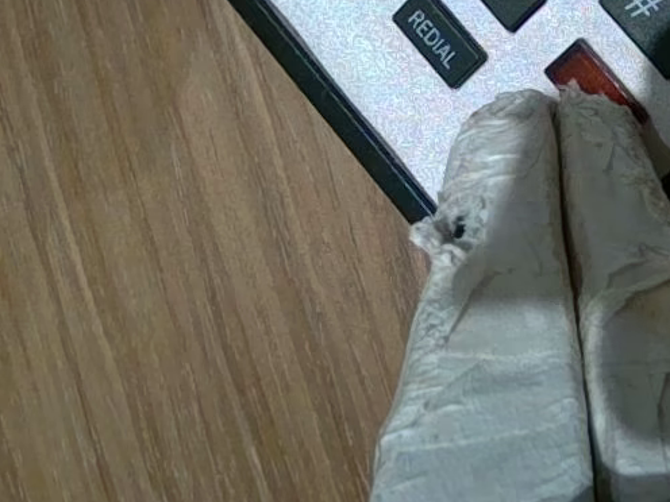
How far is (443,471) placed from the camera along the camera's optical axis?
0.07m

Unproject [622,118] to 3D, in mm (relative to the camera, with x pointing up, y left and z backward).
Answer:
(17, -37, -106)

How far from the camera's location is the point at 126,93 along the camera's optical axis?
19.3cm

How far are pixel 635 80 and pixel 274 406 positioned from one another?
110 millimetres

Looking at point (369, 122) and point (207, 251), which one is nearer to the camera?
point (369, 122)

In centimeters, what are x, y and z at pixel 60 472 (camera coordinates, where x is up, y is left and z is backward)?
(-5.1, 6.3, -22.0)

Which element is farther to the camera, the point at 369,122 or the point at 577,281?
the point at 369,122

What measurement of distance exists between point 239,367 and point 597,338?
0.402 ft

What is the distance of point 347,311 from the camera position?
18.1 centimetres

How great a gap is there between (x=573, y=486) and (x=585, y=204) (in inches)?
1.33

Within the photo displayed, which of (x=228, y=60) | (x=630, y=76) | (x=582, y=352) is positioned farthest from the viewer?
(x=228, y=60)

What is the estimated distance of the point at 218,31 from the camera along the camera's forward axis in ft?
0.59

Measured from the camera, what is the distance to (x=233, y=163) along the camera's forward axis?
0.18 m

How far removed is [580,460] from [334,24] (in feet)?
0.28

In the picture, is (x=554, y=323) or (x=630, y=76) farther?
(x=630, y=76)

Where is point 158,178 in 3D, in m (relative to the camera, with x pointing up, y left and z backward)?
(0.016, 0.037, -0.194)

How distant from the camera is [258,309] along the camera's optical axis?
190 millimetres

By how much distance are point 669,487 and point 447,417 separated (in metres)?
0.02

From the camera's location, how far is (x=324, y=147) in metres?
0.18

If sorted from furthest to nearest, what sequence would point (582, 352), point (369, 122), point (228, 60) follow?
point (228, 60) → point (369, 122) → point (582, 352)

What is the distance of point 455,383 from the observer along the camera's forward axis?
81 millimetres

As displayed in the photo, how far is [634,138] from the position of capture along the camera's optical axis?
10.3 cm

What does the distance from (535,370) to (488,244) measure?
1.6cm
